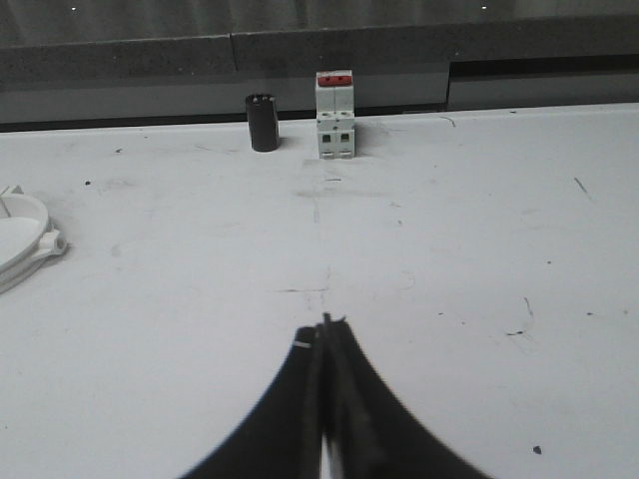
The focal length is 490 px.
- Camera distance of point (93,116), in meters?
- It's roughly 0.565 m from the lens.
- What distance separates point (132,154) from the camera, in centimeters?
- It's about 50.9 cm away.
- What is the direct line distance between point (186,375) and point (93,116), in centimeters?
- About 39.5 cm, straight-line.
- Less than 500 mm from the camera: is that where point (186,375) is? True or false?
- True
